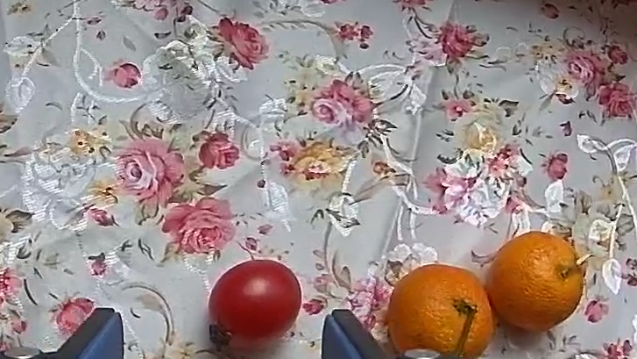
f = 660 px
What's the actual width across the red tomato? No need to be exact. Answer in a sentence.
The physical width of the red tomato comes out to 34 mm.

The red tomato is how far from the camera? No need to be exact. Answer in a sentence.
In this image, the depth of the red tomato is roughly 229 mm.

